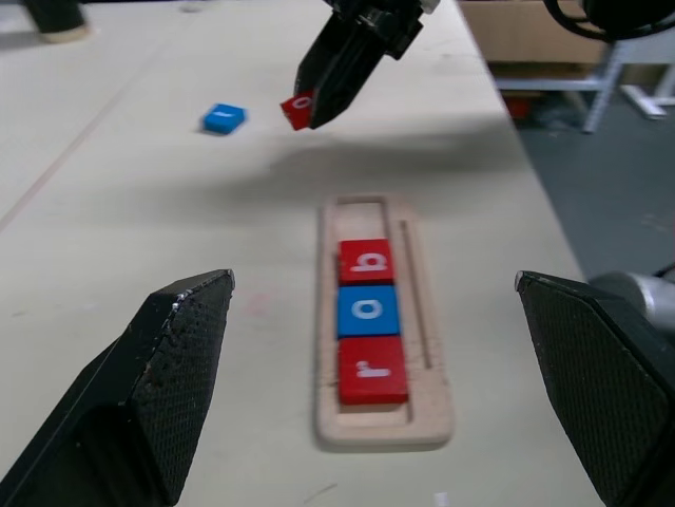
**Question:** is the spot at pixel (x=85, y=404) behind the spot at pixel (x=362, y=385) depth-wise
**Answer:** no

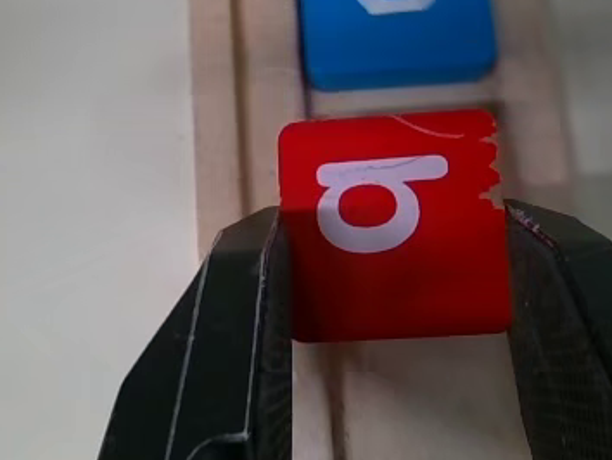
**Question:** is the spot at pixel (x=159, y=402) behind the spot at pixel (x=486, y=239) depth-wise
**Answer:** no

